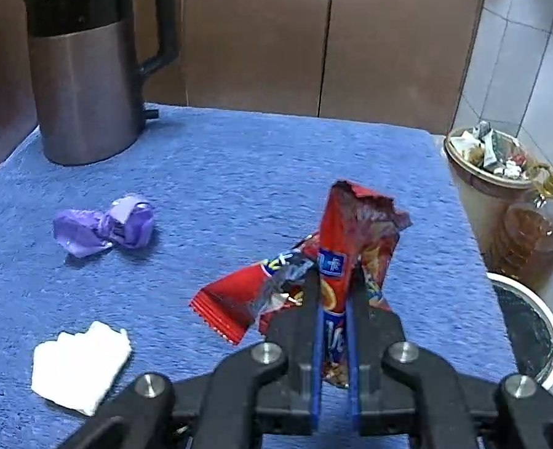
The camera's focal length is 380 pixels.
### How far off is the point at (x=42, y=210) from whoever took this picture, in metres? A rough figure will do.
0.36

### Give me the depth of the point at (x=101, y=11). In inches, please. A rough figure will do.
13

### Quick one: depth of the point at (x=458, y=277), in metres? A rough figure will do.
0.30

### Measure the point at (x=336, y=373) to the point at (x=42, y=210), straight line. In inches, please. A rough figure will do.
15

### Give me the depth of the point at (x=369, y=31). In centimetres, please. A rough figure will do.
97

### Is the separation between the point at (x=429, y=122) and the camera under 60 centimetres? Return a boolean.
false

